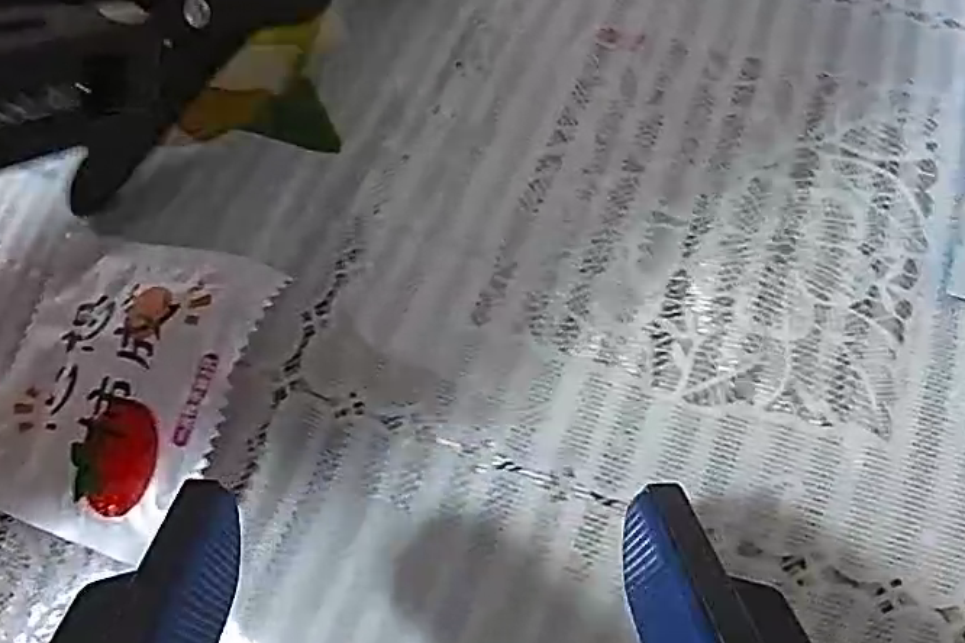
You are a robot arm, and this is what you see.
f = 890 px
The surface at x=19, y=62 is 8.0 cm above the table.
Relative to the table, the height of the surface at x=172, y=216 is 0.0 cm.
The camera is 13.9 cm above the table.
